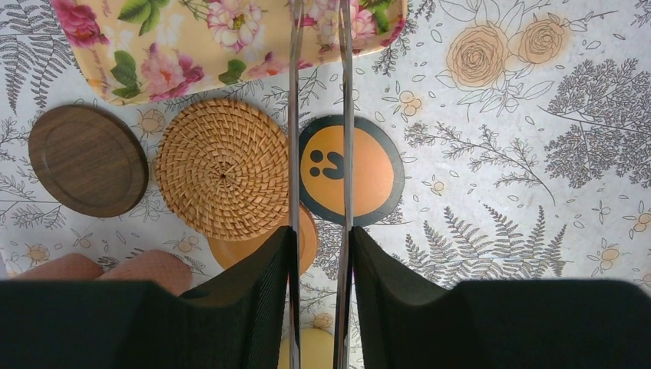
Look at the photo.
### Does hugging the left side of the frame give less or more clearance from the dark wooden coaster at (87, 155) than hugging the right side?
less

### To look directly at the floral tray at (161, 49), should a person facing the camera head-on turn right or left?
right

